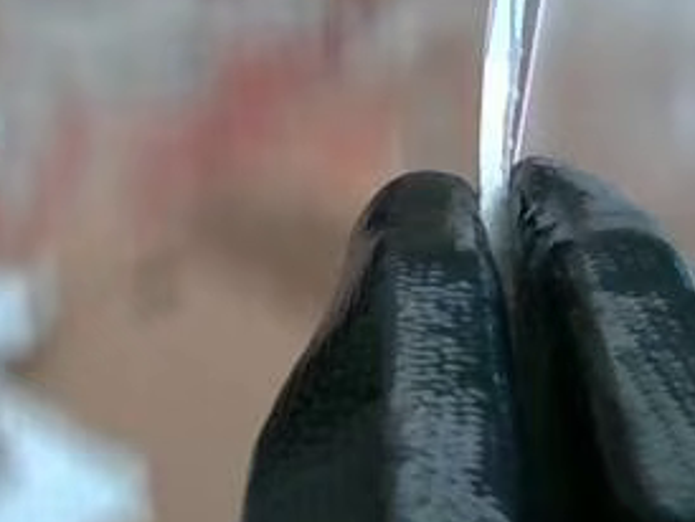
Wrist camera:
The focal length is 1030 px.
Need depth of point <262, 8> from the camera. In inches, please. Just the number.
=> 20.3
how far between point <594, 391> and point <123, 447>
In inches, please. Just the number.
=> 8.1
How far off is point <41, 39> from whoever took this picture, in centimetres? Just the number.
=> 47.3
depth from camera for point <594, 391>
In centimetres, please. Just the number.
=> 6.3
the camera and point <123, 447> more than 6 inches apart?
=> Yep.
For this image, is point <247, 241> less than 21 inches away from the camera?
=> Yep.
